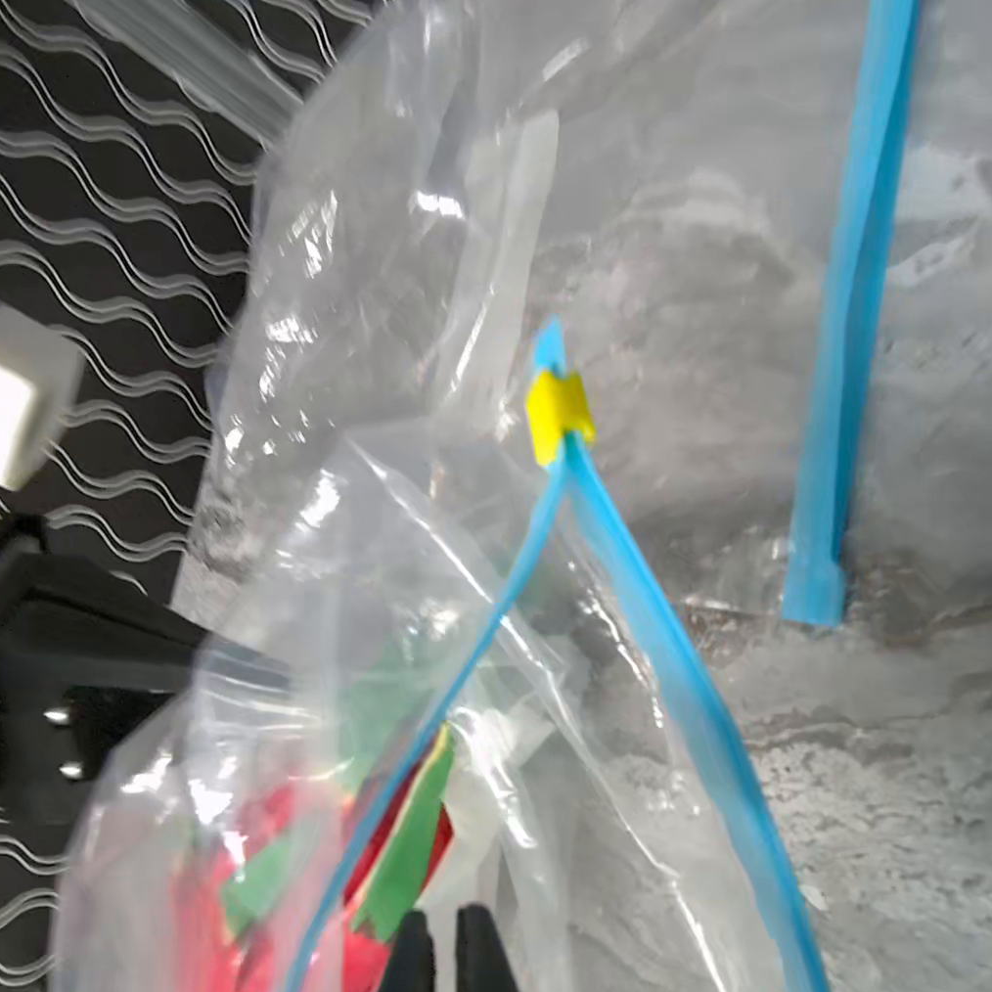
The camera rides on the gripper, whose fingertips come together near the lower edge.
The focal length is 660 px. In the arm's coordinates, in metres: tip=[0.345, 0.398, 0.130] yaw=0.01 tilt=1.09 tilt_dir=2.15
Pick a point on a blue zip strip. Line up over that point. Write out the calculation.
Blue zip strip: pixel (878, 132)
Where the gripper would land: (772, 913)
Error right in the image: about 0.067 m
Error up in the image: about 0.198 m
Image right, in the arm's axes = (cos(yaw), sin(yaw)) = (cos(0.01), sin(0.01)) = (1.000, 0.010)
Image up, in the arm's axes = (-sin(yaw), cos(yaw)) = (-0.010, 1.000)
Move = error right * image right + error up * image up = 0.067 * (1.000, 0.010) + 0.198 * (-0.010, 1.000) = (0.065, 0.199) m
Goal = tip + move = (0.345, 0.398) + (0.065, 0.199) = (0.410, 0.597) m
Distance to move = sqrt(0.065^2 + 0.199^2) = 0.209 m
Already lined up (within 0.02 m)? 0.209 >= 0.02, so no
